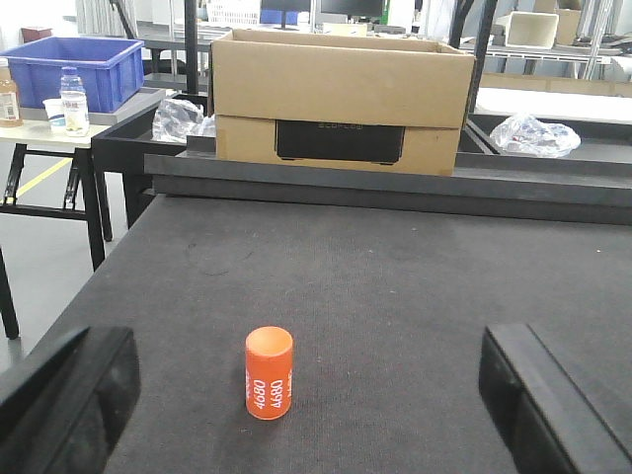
Prompt: What depth would a depth sensor at the camera report for the blue crate? A rough figure will do.
Response: Around 145 cm.

Prompt: open gripper how much for the orange cylinder? A rough figure will do.
Response: Around 4 cm.

Prompt: depth of the bottle
A rough figure will do.
Response: Around 131 cm.

Prompt: Along its longest axis, how long is the orange cylinder? A rough figure will do.
Response: Around 9 cm.

Prompt: Distance of the cardboard box from the lens? A rough figure will do.
Response: Around 89 cm.

Prompt: Estimate the real-world distance between the blue crate and the orange cylinder. A rough figure will do.
Response: Around 127 cm.

